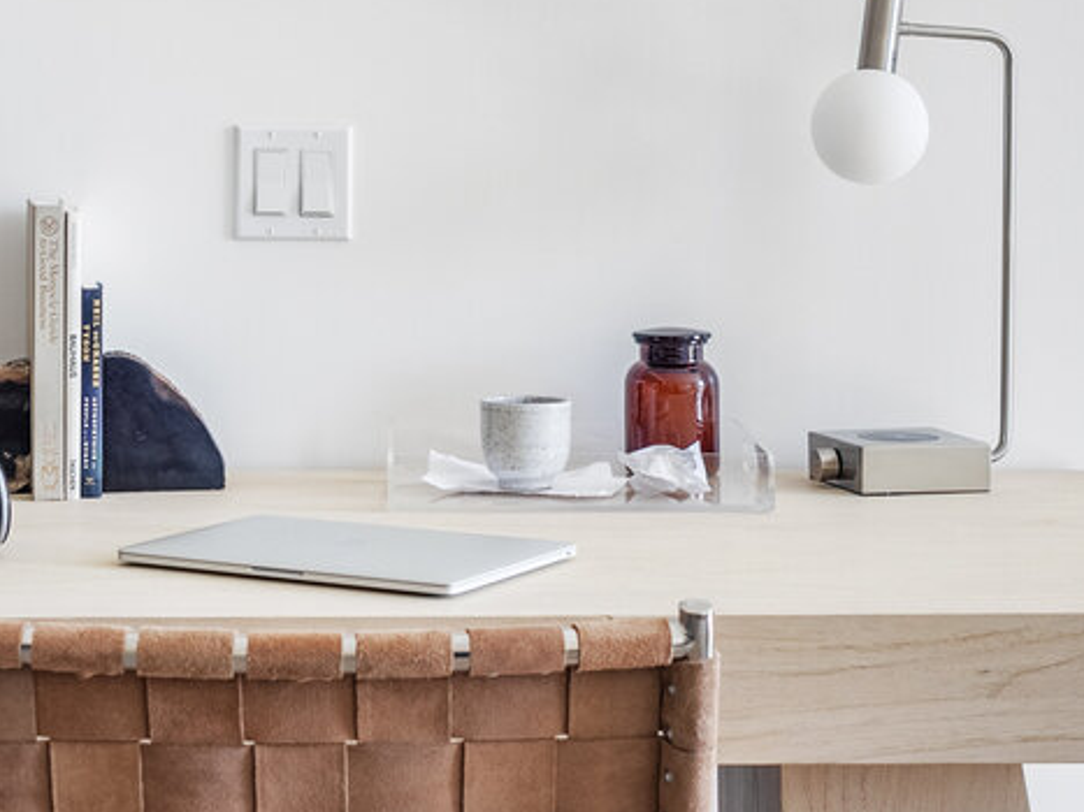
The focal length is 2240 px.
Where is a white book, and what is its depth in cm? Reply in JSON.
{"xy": [49, 344], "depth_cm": 210.3}
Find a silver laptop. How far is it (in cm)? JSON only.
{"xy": [349, 553], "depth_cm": 182.0}
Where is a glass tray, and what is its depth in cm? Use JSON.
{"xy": [460, 439], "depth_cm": 222.4}
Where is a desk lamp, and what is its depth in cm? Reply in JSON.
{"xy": [887, 151], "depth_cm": 209.7}
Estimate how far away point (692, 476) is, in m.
2.063
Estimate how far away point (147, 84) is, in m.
2.275
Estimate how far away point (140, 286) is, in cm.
228.0
